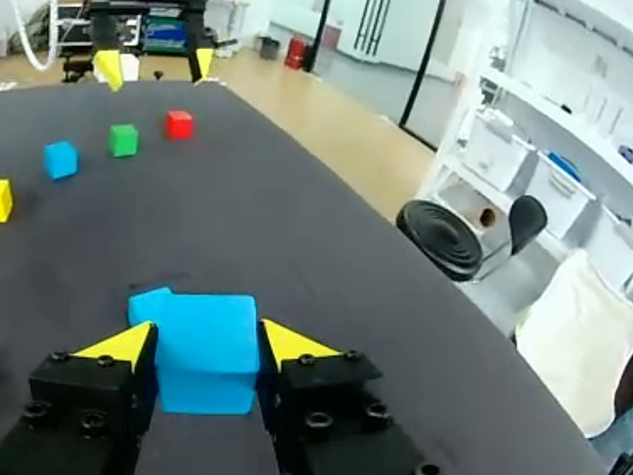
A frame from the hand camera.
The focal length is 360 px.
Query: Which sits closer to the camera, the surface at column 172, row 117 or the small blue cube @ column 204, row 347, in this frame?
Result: The small blue cube @ column 204, row 347
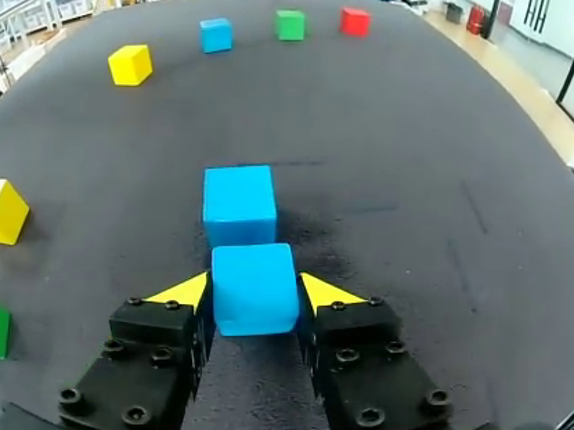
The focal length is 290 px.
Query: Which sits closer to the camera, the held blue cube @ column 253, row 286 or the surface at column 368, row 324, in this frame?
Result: The surface at column 368, row 324
